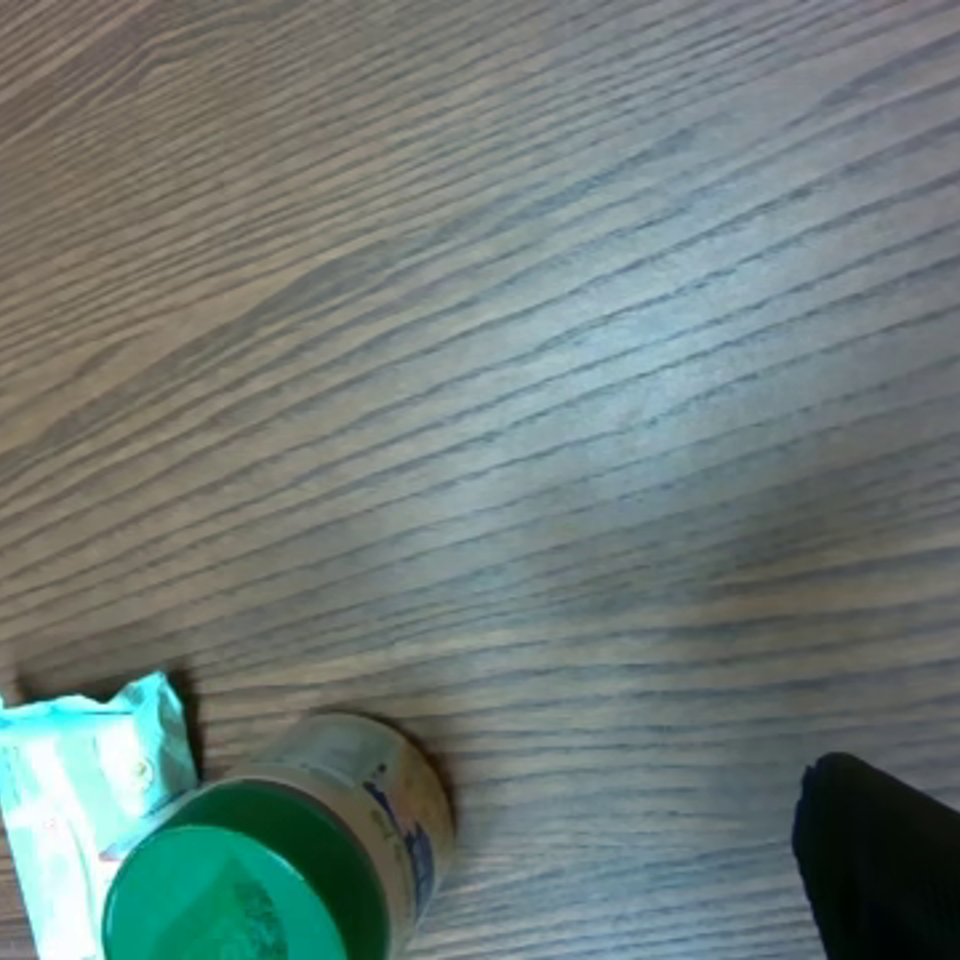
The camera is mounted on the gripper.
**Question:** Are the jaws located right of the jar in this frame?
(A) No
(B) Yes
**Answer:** (B)

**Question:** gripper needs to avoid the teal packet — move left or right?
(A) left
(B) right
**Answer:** (B)

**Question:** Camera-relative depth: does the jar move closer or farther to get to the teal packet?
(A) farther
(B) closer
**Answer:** (A)

